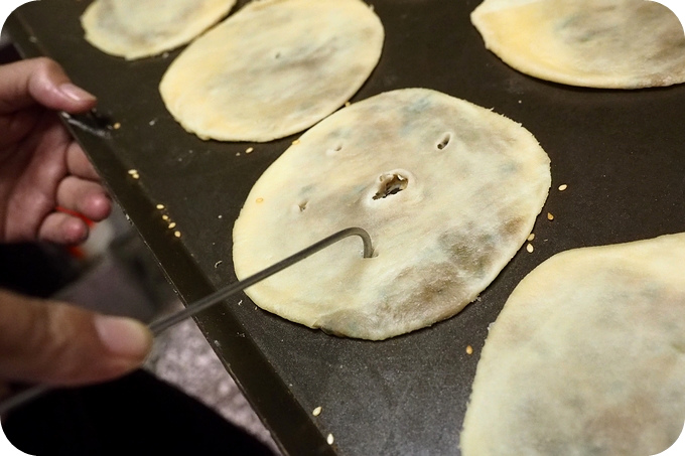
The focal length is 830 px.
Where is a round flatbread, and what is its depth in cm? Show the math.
Location: (405, 206)
Edges: (239, 276), (544, 152)
Span in pixels = √((544 − 239)² + (276 − 152)²) = 329 px
Actual span ≈ 12.1 cm
Depth = focal length × actual span / span in pixels = 830 × 12.1 / 329 = 30.5 cm
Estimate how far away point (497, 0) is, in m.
0.368
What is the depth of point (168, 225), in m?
0.336
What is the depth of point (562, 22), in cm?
34.6
